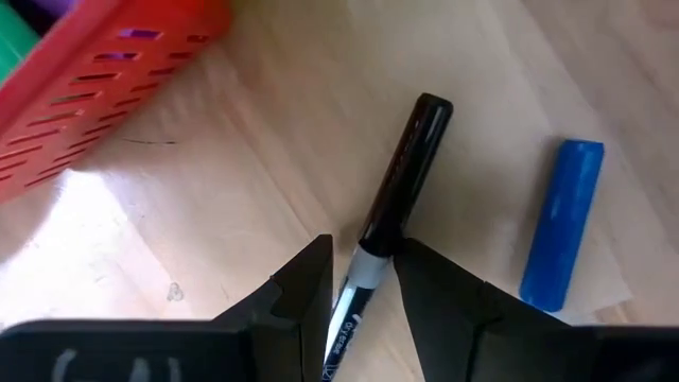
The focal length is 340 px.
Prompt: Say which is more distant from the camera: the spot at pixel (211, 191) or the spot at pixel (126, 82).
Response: the spot at pixel (211, 191)

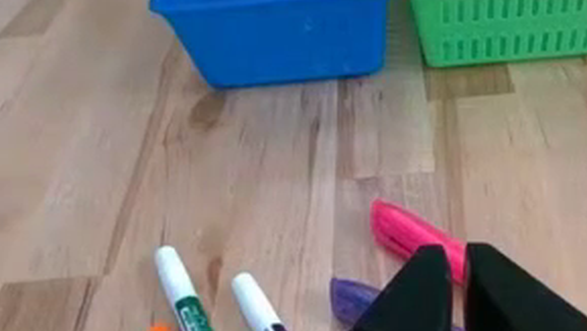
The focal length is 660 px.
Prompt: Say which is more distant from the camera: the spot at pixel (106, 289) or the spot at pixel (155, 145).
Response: the spot at pixel (155, 145)

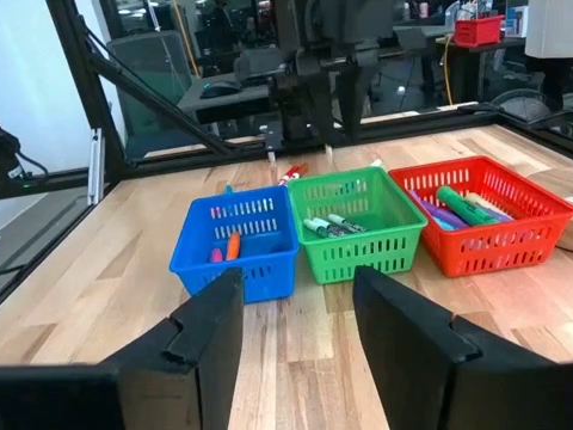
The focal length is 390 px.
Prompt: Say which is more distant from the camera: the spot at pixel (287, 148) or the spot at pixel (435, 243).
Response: the spot at pixel (287, 148)

